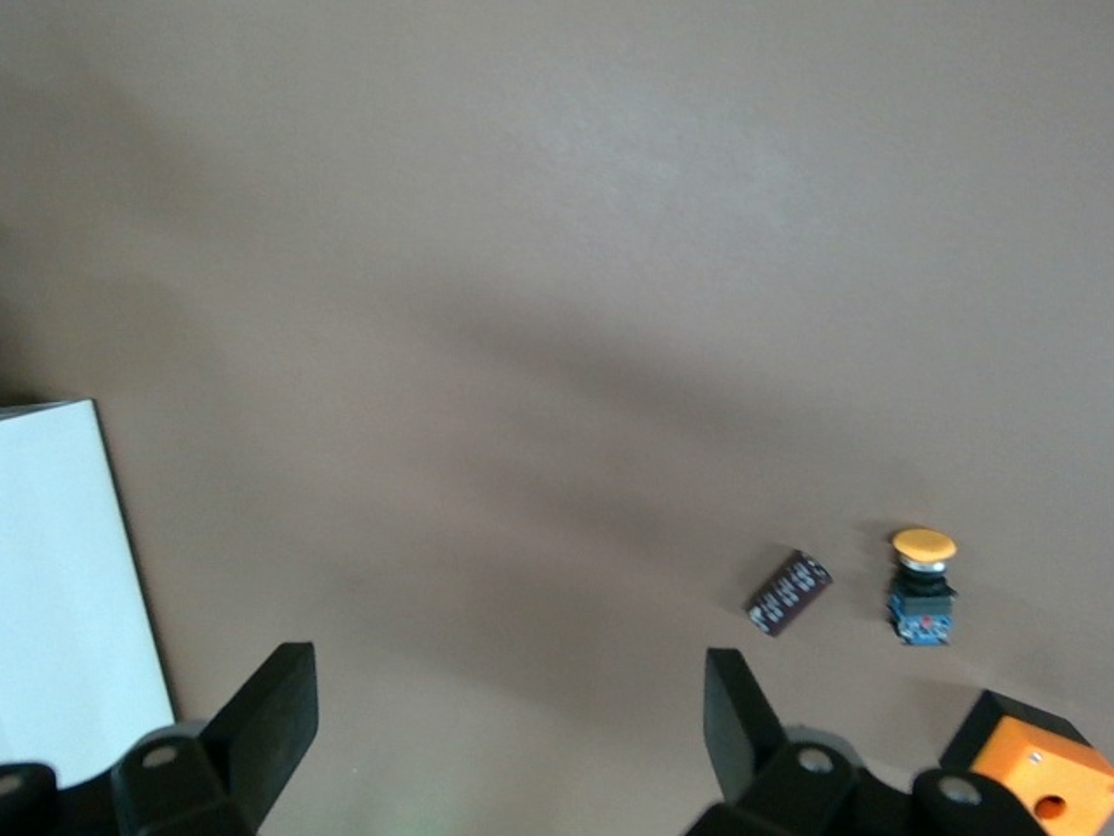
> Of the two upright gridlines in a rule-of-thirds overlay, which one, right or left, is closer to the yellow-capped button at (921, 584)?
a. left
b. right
b. right
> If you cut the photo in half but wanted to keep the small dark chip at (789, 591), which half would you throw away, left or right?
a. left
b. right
a. left
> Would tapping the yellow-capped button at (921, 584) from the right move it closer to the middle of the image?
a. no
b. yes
b. yes
